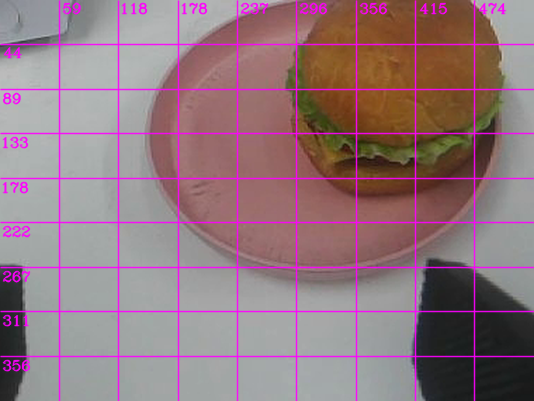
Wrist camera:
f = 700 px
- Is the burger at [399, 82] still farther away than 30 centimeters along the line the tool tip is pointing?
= Nope
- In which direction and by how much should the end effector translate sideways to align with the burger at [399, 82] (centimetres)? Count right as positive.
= +9.3
